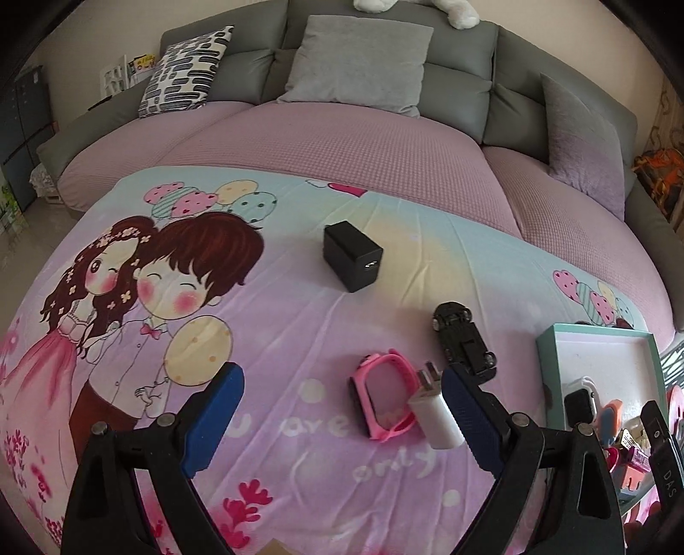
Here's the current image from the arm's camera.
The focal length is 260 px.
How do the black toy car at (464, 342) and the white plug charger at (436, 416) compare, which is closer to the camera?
white plug charger
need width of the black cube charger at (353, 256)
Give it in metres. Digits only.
0.064
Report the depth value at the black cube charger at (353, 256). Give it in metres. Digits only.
0.206
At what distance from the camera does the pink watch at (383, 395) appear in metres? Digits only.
0.183
